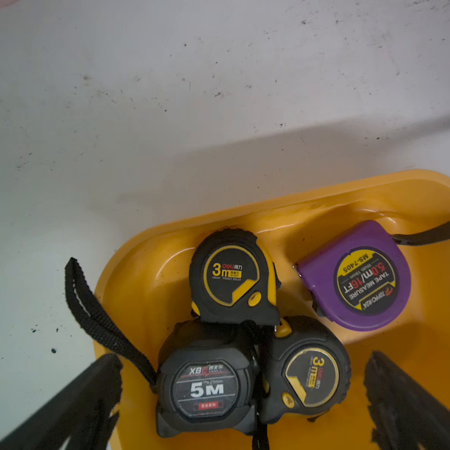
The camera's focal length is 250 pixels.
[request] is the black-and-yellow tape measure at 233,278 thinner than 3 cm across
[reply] No
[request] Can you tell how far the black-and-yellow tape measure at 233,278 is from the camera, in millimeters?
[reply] About 168 mm
